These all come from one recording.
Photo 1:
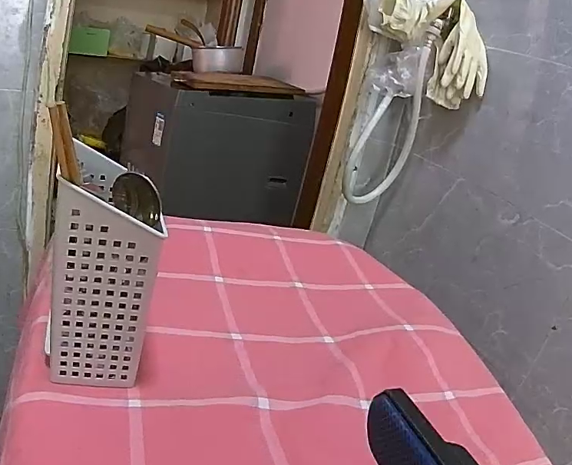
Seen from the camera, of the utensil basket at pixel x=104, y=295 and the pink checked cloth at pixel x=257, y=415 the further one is the pink checked cloth.
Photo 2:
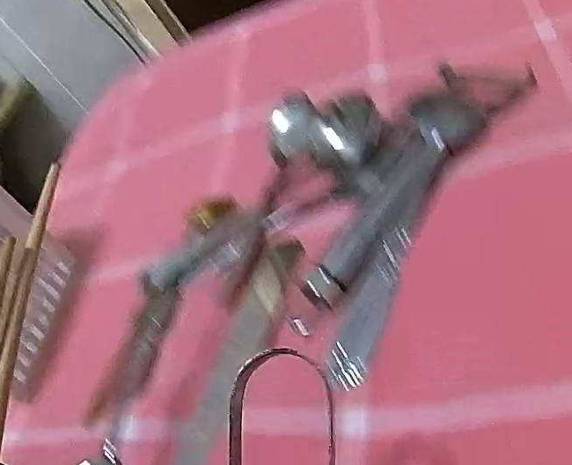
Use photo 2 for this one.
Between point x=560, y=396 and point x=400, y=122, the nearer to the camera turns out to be point x=560, y=396.
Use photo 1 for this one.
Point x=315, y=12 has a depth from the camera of 156.5 cm.
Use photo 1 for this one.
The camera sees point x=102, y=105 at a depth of 191.3 cm.
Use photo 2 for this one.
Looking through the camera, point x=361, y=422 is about 16.2 cm away.
